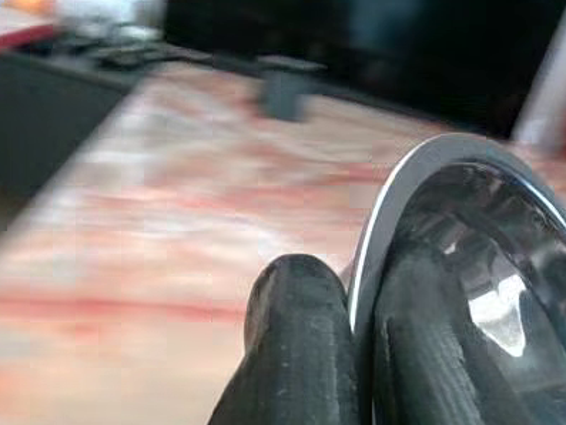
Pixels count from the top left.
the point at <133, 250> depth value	38 cm
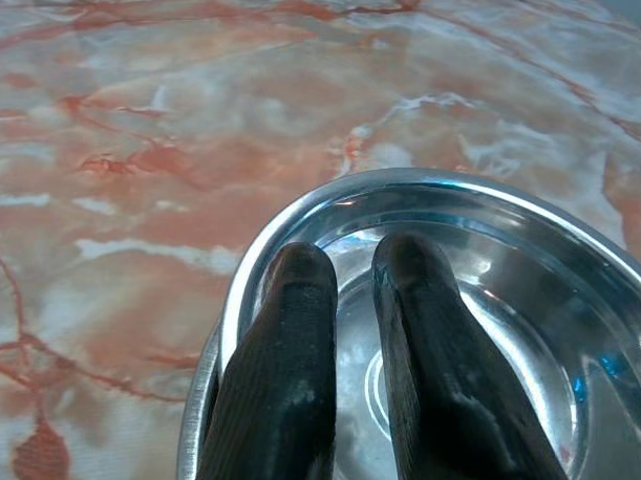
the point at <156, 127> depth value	26 cm
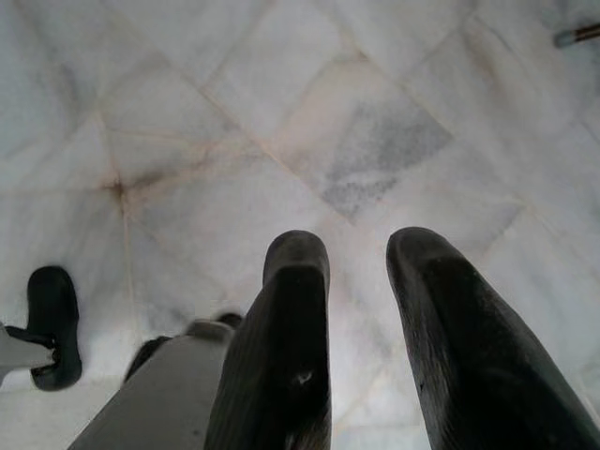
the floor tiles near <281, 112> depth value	67 cm
